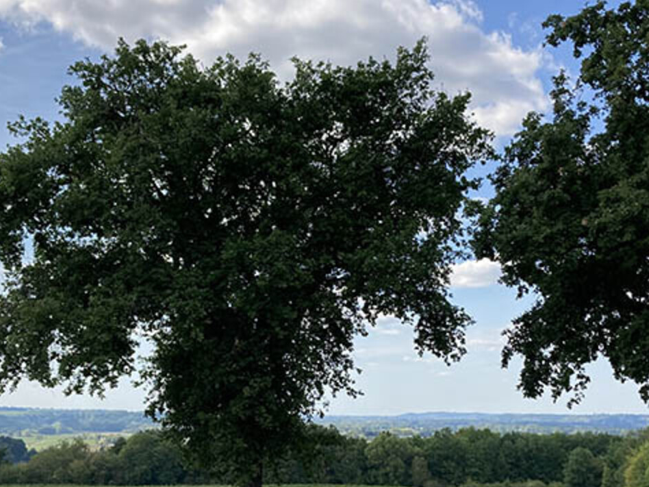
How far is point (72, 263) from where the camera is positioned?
19.7 meters

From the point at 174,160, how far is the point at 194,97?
2.20 meters

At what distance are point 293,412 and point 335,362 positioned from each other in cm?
236

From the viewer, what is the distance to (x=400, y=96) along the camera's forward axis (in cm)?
2143

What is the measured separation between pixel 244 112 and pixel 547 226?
8686 millimetres

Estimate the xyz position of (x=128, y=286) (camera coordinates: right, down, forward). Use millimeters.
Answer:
(-5472, 1221, 19581)

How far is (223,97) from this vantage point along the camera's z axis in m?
20.0

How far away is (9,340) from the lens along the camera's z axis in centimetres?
1807

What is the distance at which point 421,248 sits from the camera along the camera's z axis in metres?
19.7

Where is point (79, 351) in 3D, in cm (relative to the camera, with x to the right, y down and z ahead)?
(-654, 286, 1848)

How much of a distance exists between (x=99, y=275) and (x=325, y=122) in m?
7.85

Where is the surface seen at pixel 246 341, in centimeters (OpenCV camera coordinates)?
(-226, 283, 2018)

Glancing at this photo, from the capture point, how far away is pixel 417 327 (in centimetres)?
2162

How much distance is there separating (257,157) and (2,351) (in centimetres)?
884

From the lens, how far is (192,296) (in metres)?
18.8

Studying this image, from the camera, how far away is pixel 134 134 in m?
20.4

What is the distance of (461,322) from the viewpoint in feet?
70.2

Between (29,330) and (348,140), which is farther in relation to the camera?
(348,140)

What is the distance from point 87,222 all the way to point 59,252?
1356mm
